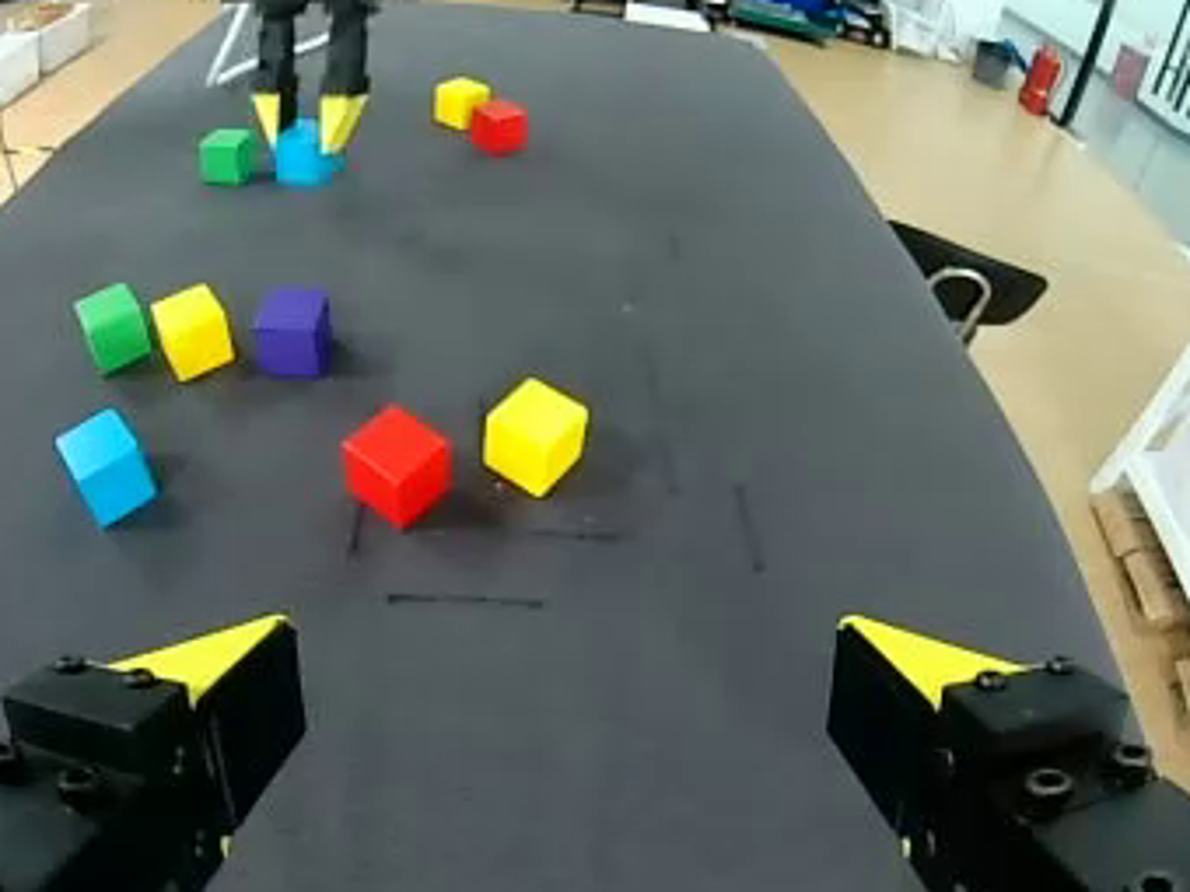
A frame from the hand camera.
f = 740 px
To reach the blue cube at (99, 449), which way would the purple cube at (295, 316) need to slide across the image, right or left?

Left

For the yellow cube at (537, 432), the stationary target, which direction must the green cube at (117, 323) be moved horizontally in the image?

Right

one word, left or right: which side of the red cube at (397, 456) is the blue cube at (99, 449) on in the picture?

Left

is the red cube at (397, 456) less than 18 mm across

No

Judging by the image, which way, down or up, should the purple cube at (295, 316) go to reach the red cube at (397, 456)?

Down

